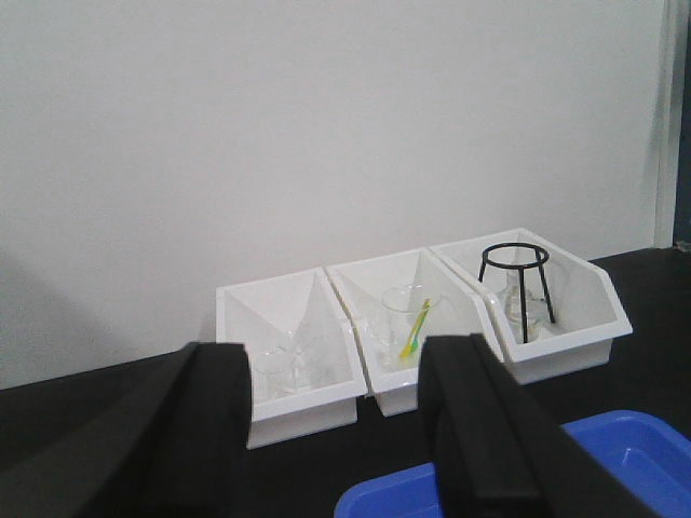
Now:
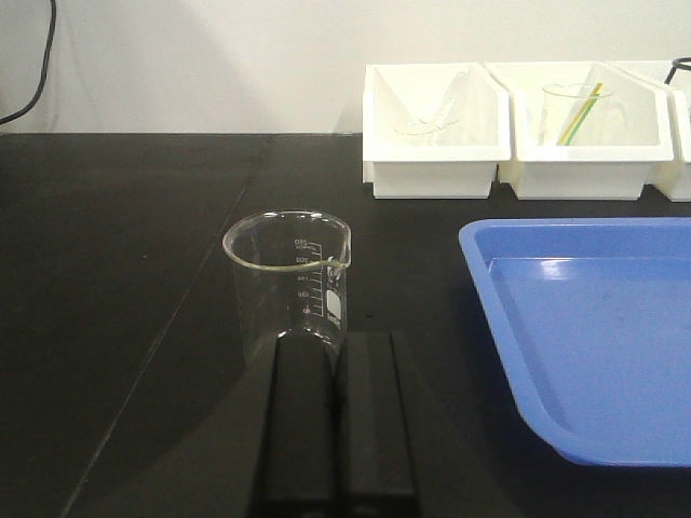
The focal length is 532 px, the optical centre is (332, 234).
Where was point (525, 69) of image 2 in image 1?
[364, 267]
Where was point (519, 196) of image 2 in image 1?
[385, 414]
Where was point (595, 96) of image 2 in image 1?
[426, 308]
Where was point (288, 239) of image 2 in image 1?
out of view
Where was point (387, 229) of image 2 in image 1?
[265, 500]
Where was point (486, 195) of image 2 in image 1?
[355, 420]
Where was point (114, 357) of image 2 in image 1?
out of view
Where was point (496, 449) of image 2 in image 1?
out of view
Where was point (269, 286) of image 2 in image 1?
out of view
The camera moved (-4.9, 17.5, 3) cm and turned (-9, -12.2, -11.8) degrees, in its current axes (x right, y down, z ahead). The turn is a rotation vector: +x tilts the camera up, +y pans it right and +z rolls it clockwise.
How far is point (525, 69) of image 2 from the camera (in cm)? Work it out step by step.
Match in image 1: (364, 267)
Lens distortion: small
With the camera's turn undone = (364, 267) rotated by (9, 12.2, 11.8) degrees = (481, 201)
Shift in y = 201 - 69 = 132 px
Pixels from centre = 201 - 234 = -33 px
Depth = (focal length * move down - pixels from centre * move ahead) / shift = (532 * 17.5 - (-33) * 3) / 132 = (9310 - (-99)) / 132 = 9409 / 132 = 71.3 cm
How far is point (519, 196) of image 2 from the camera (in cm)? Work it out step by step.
Match in image 1: (385, 414)
Lens distortion: small
With the camera's turn undone = (385, 414) rotated by (9, 12.2, 11.8) degrees = (468, 349)
Shift in y = 349 - 196 = 153 px
Pixels from centre = 349 - 234 = 115 px
Depth = (focal length * move down - pixels from centre * move ahead) / shift = (532 * 17.5 - 115 * 3) / 153 = (9310 - 345) / 153 = 8965 / 153 = 58.6 cm
